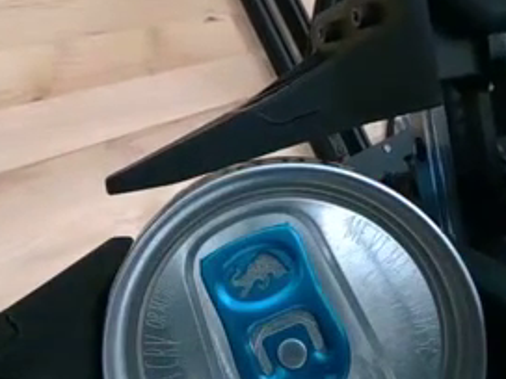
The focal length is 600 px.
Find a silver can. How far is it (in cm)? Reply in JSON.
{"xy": [296, 327], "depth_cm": 7.9}
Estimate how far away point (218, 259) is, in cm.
8.0
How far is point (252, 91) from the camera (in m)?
0.625
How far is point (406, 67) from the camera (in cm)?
12.8
